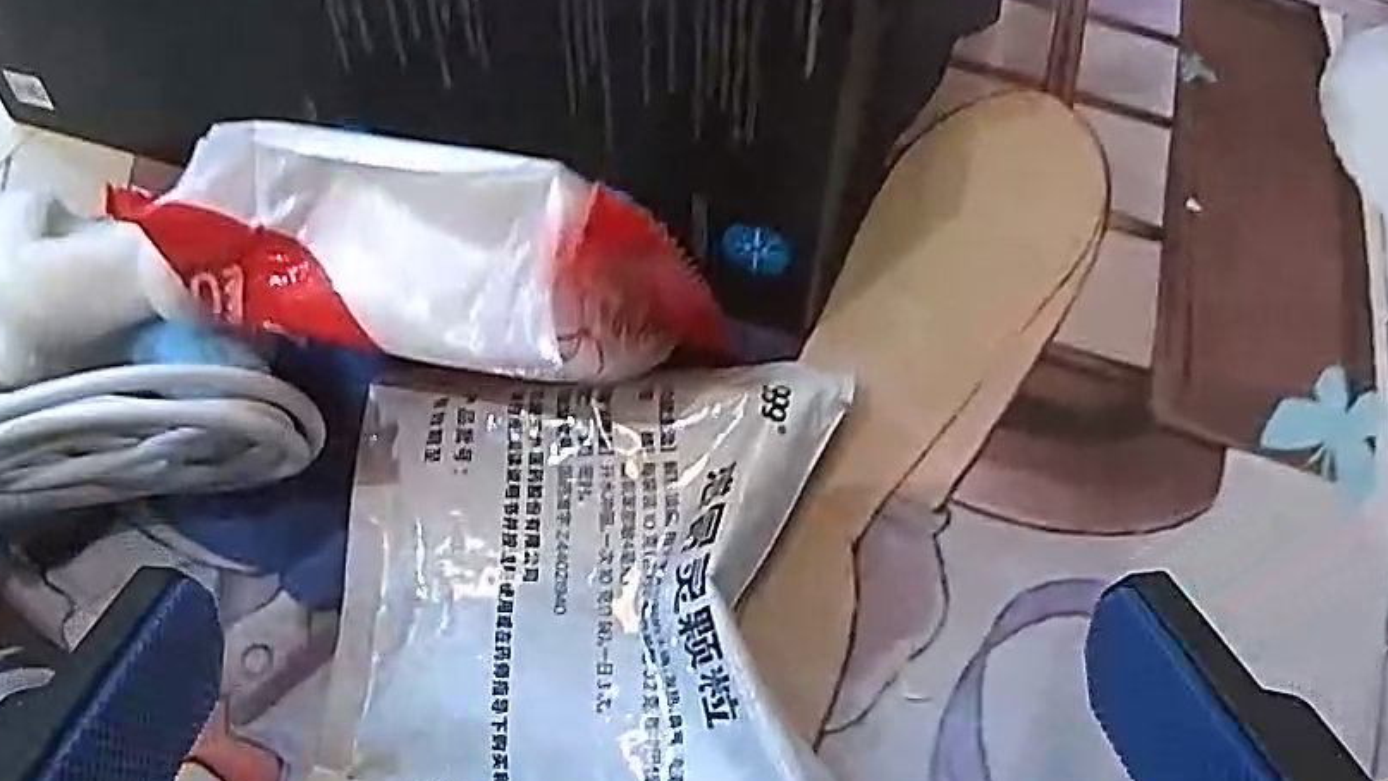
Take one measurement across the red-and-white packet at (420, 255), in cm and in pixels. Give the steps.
Physical size ≈ 2.4 cm
Endpoints: (406, 357), (437, 145)
Size in pixels = sqrt((437 - 406)^2 + (357 - 145)^2) = 214 px
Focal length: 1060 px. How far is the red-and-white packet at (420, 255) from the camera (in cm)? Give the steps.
Depth = focal length * physical size / size in pixels = 1060 * 2.4 / 214 = 11.9 cm
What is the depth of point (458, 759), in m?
0.12
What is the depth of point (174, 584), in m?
0.10
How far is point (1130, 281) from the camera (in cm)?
16.9
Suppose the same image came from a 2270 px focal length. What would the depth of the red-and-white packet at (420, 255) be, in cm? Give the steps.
Depth = focal length * physical size / size in pixels = 2270 * 2.4 / 214 = 25.5 cm
